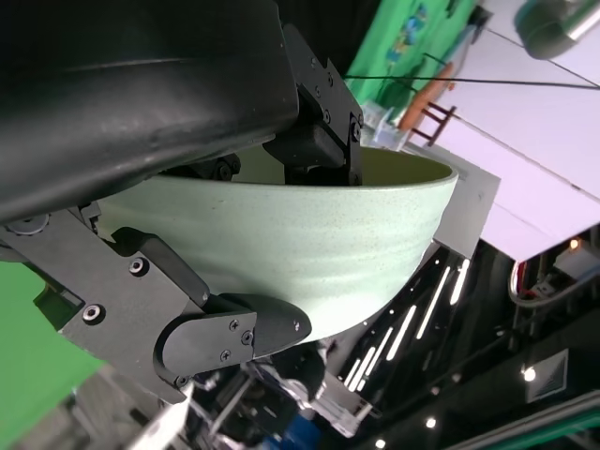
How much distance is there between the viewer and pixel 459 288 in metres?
5.706

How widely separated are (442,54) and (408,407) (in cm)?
524.7

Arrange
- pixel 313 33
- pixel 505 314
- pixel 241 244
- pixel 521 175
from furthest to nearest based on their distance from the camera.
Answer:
pixel 505 314
pixel 521 175
pixel 313 33
pixel 241 244

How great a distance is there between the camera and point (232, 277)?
5.40 inches

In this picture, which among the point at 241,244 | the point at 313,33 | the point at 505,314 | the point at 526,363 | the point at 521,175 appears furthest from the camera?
the point at 505,314

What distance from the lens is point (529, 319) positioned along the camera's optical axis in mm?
4246

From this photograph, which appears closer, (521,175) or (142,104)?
(142,104)

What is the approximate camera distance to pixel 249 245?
13.0 centimetres

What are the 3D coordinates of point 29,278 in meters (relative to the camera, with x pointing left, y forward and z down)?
(0.309, 0.406, 0.060)

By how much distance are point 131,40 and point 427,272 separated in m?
6.695

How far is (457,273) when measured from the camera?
5936 mm

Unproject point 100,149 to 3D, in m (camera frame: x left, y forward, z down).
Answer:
(0.037, 0.065, -0.014)

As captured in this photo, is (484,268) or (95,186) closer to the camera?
(95,186)

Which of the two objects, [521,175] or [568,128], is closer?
[568,128]

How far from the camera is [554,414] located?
311.4cm

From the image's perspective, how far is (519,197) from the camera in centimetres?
190.7

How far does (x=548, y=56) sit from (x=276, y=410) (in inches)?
121.01

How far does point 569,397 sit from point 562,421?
39.5 cm

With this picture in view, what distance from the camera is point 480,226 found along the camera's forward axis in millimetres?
1277

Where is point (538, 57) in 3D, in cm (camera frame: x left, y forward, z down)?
(-71.0, 111.4, -51.4)

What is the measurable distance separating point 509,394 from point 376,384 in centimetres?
243.2

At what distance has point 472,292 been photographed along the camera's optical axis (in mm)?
5354
